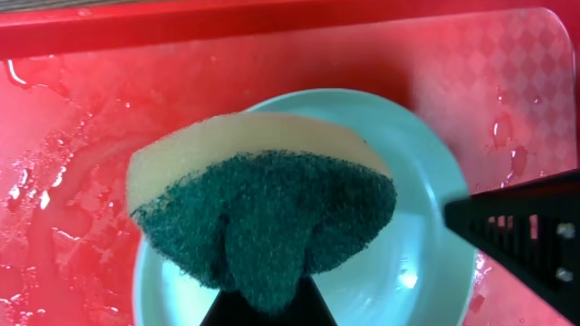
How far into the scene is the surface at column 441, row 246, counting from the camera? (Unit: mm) Roughly 225 millimeters.
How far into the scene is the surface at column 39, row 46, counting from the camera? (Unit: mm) Roughly 142 millimeters.
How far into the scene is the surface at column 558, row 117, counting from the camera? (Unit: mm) Roughly 257 millimeters.
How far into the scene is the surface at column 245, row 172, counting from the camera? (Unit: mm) Roughly 67 millimeters.
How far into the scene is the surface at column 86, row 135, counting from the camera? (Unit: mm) Roughly 156 millimeters.
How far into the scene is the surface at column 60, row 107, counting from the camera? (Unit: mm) Roughly 151 millimeters.
